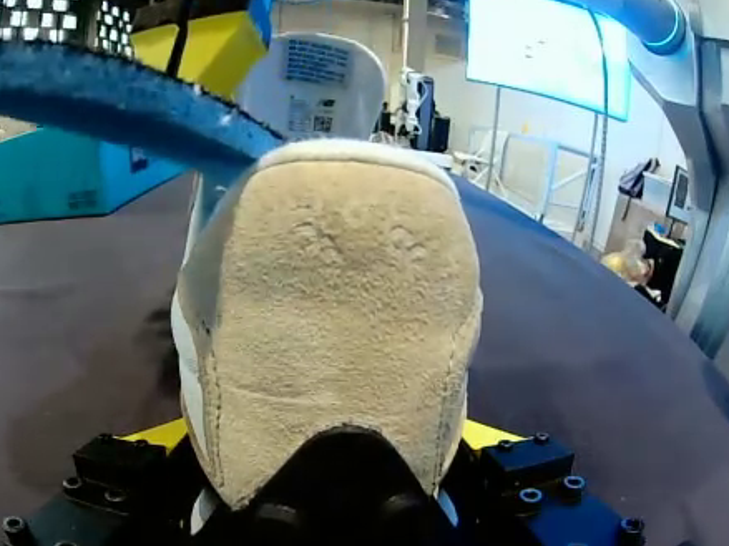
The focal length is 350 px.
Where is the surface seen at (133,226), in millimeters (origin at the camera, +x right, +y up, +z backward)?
(-266, 57, -343)

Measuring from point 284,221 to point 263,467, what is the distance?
0.052m

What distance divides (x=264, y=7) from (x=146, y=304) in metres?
0.201

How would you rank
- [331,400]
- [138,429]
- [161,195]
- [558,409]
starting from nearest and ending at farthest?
[331,400]
[138,429]
[558,409]
[161,195]

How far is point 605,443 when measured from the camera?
13.6cm

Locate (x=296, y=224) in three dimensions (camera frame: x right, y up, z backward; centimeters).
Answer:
(-1.3, 1.0, -6.8)

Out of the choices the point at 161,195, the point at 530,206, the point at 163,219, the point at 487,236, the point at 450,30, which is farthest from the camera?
the point at 450,30

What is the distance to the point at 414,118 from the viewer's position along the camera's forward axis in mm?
3894

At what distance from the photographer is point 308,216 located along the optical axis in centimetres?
6.8

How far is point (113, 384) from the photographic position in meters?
0.140

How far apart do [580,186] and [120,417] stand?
141.87 inches

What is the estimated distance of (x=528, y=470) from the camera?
0.220 ft

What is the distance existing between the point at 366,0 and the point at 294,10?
1.297 metres

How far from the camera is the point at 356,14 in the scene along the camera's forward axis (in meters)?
4.972

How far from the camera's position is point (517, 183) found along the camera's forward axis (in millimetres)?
3624

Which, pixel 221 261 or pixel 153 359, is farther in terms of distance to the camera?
pixel 153 359

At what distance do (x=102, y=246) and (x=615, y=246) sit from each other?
335.9 cm

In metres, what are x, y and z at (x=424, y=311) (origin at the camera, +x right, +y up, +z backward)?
(0.013, -0.008, -0.073)

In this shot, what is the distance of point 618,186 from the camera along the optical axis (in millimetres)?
2444

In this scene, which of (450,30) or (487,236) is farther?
(450,30)

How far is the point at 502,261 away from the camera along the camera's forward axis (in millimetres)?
344

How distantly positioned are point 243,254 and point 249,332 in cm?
1.6
